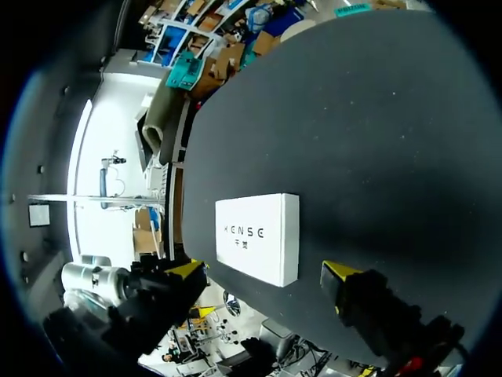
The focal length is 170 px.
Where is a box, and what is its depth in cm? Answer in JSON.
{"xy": [259, 236], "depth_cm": 27.1}
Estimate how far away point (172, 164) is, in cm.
127.1
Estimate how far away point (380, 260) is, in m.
0.162
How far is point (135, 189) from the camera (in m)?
2.286
